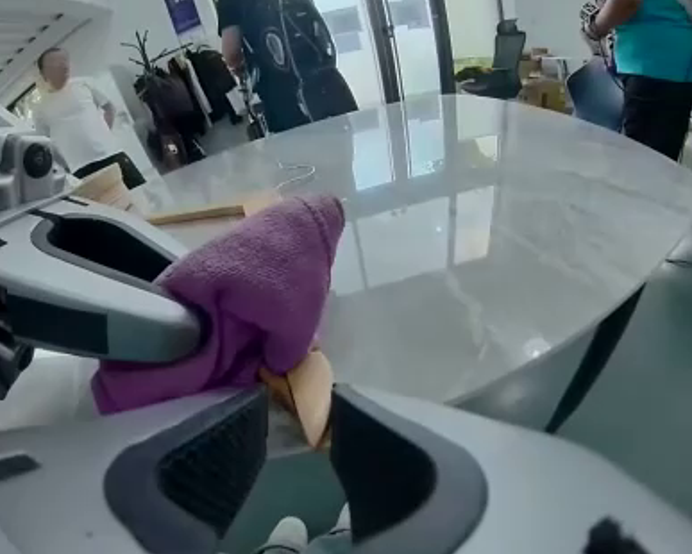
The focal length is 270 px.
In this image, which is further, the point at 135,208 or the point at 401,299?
the point at 135,208

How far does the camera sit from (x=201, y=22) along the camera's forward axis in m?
1.855

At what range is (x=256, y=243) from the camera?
105 mm

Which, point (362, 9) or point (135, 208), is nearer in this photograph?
point (135, 208)

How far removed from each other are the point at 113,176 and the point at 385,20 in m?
3.661

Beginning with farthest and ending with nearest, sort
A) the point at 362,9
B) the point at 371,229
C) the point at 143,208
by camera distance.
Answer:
the point at 362,9 → the point at 143,208 → the point at 371,229

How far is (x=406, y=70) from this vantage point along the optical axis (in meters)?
2.910

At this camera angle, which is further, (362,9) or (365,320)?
(362,9)

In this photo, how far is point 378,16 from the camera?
7.970 ft

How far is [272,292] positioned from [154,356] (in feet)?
0.179

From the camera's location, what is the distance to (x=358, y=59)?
107.45 inches

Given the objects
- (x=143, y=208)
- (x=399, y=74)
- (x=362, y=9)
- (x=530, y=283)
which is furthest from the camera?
(x=399, y=74)

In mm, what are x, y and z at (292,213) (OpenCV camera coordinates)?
(-24, -29, 121)

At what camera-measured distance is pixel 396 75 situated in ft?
9.569

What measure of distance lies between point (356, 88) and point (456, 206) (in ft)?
11.638

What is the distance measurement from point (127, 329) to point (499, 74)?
355.7 centimetres

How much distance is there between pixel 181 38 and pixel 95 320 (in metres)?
3.504

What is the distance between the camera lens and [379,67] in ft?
9.240

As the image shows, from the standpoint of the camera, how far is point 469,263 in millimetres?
176

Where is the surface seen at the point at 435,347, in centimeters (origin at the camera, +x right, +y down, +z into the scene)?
(4.6, 3.6, 13.6)

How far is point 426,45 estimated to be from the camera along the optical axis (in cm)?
274.1

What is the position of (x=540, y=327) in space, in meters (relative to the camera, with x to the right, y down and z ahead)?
(0.104, 0.028, 0.132)

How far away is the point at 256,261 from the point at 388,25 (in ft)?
12.734
